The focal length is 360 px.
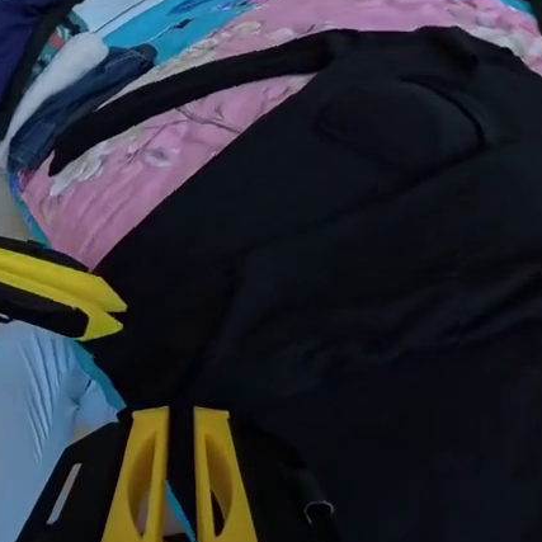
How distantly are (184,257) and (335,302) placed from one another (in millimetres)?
132

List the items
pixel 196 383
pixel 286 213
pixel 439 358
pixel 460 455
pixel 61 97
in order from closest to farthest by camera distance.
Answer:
pixel 460 455, pixel 439 358, pixel 196 383, pixel 286 213, pixel 61 97

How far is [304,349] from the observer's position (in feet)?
0.728

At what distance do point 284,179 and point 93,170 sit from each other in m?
0.308

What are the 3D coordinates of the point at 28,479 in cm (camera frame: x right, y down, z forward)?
(-25.2, 20.4, 26.8)

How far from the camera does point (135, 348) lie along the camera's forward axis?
274mm

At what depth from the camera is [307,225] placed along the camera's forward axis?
277mm

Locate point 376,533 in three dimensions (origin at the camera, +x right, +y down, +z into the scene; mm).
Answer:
(64, 127, 152)

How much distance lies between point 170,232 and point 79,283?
143 mm

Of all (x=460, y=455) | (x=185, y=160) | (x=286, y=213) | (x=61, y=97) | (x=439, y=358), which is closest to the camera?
(x=460, y=455)

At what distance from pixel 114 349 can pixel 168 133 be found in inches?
11.78

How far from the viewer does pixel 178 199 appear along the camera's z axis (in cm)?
34.1

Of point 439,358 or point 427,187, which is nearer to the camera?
point 439,358

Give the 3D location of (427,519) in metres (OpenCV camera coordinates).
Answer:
(0.089, 0.114, 0.148)

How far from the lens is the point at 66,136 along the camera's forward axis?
0.567 metres

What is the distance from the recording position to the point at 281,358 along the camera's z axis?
223mm

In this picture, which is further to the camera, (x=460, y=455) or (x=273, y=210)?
(x=273, y=210)

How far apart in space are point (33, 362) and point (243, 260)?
0.285 metres

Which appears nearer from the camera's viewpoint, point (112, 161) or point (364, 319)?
point (364, 319)

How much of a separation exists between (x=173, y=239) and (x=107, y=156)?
256 mm

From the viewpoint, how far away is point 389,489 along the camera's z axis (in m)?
0.163

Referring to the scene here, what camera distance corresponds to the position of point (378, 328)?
0.713ft

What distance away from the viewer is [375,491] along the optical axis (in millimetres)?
164
